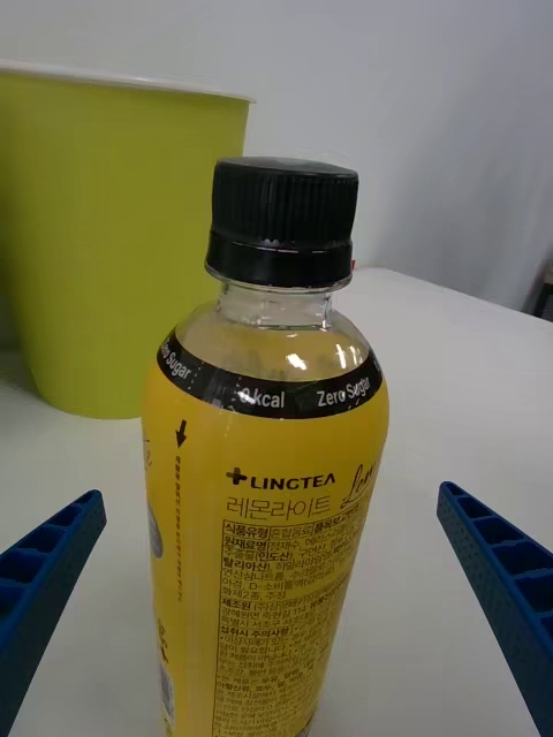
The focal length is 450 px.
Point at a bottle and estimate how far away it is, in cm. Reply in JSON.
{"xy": [266, 496], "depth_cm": 9.2}
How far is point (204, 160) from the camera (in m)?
0.283
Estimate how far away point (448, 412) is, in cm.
40.2
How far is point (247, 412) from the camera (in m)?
0.088
